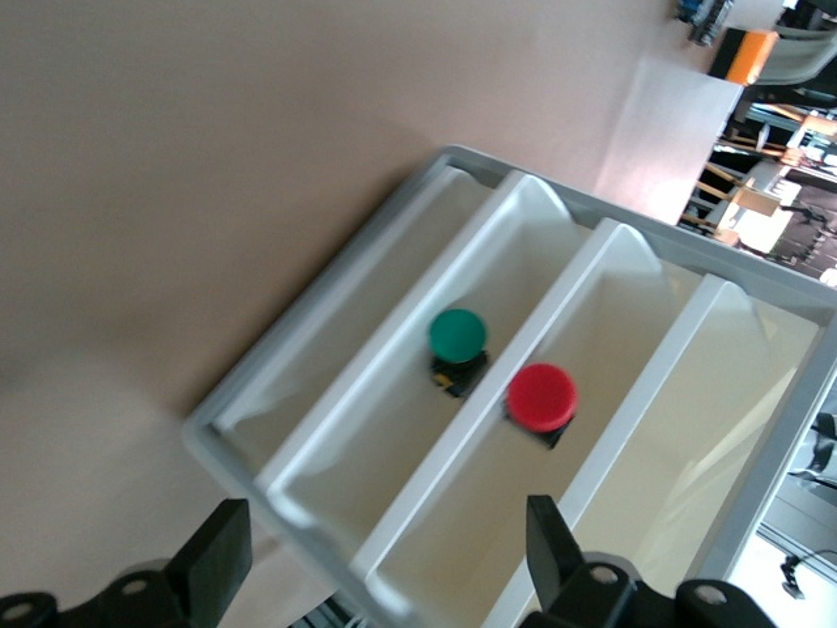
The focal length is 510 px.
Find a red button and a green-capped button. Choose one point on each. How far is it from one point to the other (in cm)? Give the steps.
Red button: at (542, 399), depth ≈ 28.3 cm
Green-capped button: at (458, 330), depth ≈ 33.2 cm
Offset in the image plane ≈ 5.7 cm
Depth offset = 33.2 − 28.3 = 4.9 cm
Straight-line distance = √(offset in the image plane² + depth offset²) = √(5.7² + 4.9²) = 7.5 cm
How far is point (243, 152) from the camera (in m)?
0.267
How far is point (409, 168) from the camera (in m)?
0.384
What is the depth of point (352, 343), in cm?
34.1
